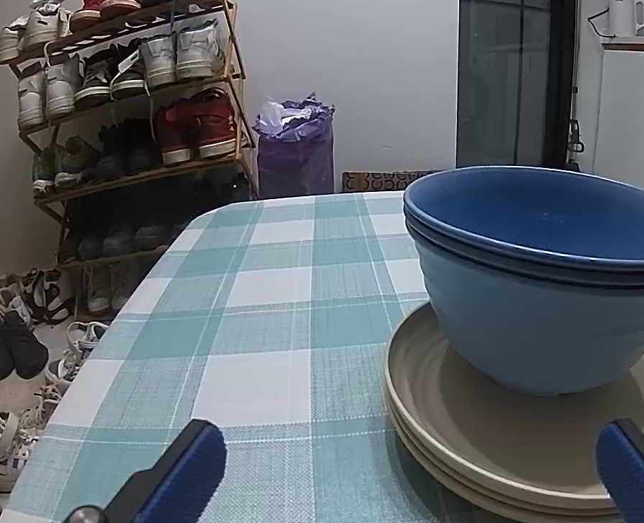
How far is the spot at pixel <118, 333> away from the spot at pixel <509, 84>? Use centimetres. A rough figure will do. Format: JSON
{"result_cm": 205}
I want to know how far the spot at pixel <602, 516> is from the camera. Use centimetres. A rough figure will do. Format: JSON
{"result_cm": 13}
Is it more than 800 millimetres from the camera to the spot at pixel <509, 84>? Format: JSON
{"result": true}
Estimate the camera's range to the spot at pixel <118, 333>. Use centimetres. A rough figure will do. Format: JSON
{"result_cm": 36}
